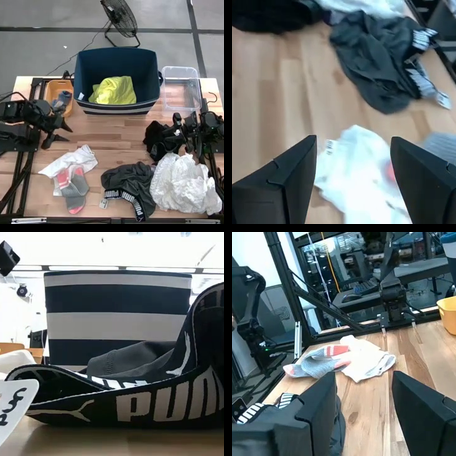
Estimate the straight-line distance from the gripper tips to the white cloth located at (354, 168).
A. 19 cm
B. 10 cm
A
